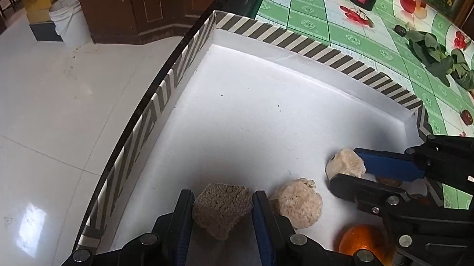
Estimate the distance from the camera to the brown rough chunk at (221, 204). In centimetres, please.
11.4 centimetres.
I'm curious how wide the brown rough chunk at (221, 204) is. In centimetres, please.
2.4 centimetres.
